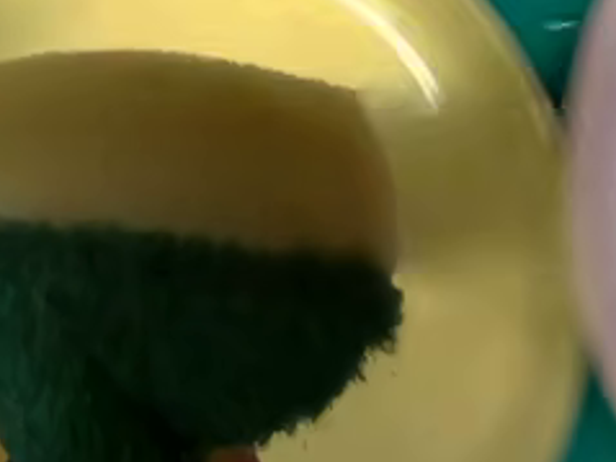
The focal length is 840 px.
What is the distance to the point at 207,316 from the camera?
0.07m

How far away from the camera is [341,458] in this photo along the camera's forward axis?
0.20 meters

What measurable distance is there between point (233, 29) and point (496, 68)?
0.192 ft

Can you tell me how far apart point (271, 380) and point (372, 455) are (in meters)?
0.13

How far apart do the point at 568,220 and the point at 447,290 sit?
28 millimetres

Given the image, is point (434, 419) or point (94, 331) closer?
point (94, 331)

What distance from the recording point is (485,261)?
0.19 m

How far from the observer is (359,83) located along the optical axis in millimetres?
193

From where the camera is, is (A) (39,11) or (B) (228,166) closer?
(B) (228,166)

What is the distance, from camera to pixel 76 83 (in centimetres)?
7.7

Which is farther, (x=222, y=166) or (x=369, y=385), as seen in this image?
(x=369, y=385)

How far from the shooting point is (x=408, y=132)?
0.19 m

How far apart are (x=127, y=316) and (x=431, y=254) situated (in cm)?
12.9

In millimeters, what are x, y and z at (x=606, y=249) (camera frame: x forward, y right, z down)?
(185, 57, 3)

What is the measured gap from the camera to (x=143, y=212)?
0.07m

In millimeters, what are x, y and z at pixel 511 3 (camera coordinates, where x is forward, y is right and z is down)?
(191, 42, -49)

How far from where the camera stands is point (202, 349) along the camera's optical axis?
0.07 meters

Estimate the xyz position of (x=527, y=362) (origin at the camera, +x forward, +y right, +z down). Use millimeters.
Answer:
(192, 43, 27)

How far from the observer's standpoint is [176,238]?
7.2cm
